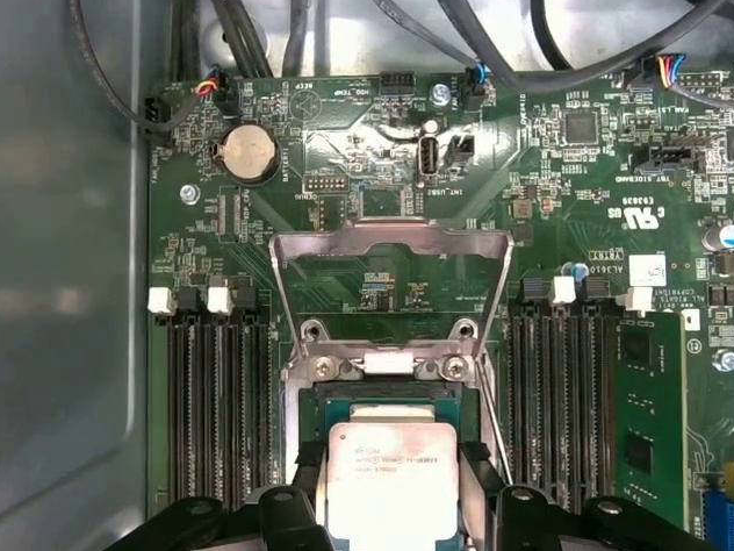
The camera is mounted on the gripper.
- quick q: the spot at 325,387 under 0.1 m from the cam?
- No
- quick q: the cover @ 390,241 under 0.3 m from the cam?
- Yes
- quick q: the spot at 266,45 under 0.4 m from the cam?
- Yes
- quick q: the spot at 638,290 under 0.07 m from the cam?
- No
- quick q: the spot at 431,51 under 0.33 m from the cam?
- Yes
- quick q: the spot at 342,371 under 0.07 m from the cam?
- No
